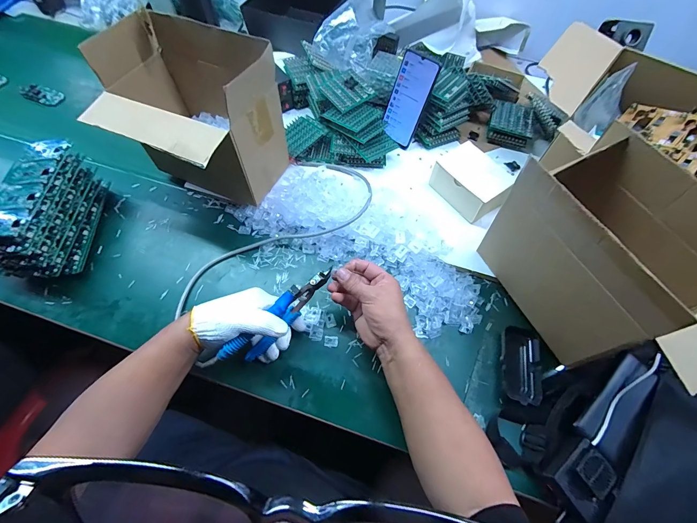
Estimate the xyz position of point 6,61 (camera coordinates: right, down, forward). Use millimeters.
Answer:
(-975, -571, 934)

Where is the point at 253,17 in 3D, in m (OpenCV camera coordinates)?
(-0.247, -0.632, 0.847)

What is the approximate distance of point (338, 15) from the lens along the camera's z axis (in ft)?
2.017

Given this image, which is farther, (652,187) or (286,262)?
(286,262)

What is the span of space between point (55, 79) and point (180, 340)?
1116 mm

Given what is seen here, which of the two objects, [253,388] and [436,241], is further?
[436,241]

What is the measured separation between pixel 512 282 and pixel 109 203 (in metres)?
0.713

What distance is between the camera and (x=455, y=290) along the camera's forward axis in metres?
0.534

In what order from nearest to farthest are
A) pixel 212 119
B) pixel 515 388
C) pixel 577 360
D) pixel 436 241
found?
pixel 577 360
pixel 515 388
pixel 436 241
pixel 212 119

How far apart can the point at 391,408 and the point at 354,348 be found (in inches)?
3.99

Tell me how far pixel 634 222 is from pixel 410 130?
402 millimetres

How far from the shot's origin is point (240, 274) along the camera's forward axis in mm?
561

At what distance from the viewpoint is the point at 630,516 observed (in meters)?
0.383

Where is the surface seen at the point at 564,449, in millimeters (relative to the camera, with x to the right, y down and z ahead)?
(281, 245, 425)

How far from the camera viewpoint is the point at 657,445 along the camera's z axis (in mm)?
401

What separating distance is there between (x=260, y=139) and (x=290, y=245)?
7.13 inches

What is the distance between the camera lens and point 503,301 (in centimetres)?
54.5

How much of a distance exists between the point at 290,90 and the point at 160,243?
1.340ft

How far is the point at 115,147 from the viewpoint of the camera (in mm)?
577

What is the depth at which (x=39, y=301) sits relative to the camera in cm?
52.6

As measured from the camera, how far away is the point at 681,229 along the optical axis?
15.16 inches

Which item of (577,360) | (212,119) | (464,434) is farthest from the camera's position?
(212,119)

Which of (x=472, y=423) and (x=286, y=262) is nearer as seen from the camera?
(x=472, y=423)
